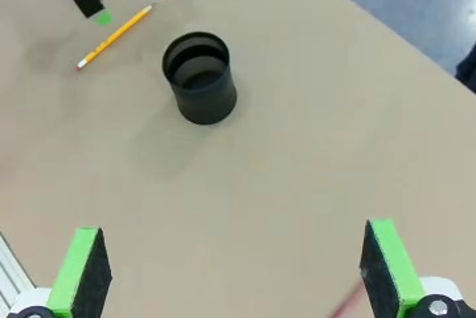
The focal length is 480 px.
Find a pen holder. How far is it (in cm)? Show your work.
Position in the image: (196, 60)
Edge pixels: (184, 35), (221, 120)
Size in the image = √((221 − 184)² + (120 − 35)²) = 93 px
Real size ≈ 12.1 cm
Depth = focal length × real size ÷ size in the image = 480 × 12.1 ÷ 93 = 62.5 cm
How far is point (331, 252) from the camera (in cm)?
54.5
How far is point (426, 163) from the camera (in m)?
0.579
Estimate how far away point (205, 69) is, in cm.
61.9
